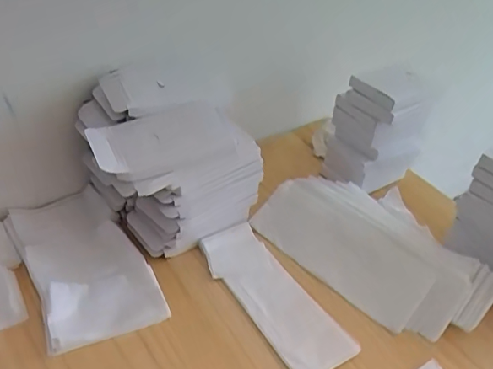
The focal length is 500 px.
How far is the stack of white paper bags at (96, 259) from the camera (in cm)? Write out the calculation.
Opposite edges: (64, 198), (112, 337)
Actual span ≈ 18.0 cm
Apparent span = sqrt((112 - 64)^2 + (337 - 198)^2) = 147 px
Depth = focal length * actual span / apparent span = 500 * 18.0 / 147 = 61.2 cm
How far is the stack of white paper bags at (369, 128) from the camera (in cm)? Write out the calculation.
Opposite edges: (397, 65), (367, 192)
Actual span ≈ 20.6 cm
Apparent span = sqrt((397 - 367)^2 + (192 - 65)^2) = 130 px
Depth = focal length * actual span / apparent span = 500 * 20.6 / 130 = 79.2 cm
